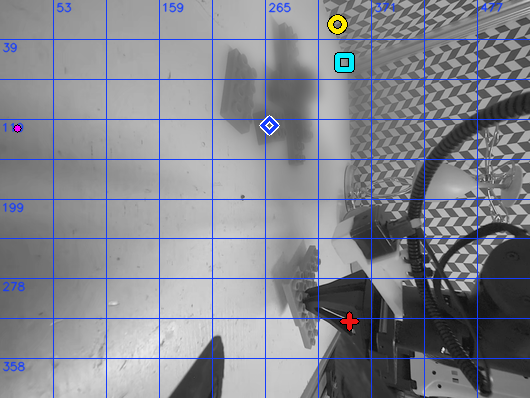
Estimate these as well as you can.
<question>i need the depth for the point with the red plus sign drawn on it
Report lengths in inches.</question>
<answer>9.6 inches</answer>
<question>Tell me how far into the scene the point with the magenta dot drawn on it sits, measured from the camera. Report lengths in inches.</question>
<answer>3.8 inches</answer>
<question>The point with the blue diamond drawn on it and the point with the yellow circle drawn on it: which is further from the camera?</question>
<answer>the point with the yellow circle drawn on it</answer>
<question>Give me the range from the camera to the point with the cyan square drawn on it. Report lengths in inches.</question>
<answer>27.5 inches</answer>
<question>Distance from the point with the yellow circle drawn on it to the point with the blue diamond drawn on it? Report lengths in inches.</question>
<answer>21.7 inches</answer>
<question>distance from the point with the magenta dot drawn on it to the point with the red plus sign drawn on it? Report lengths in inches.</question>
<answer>11.5 inches</answer>
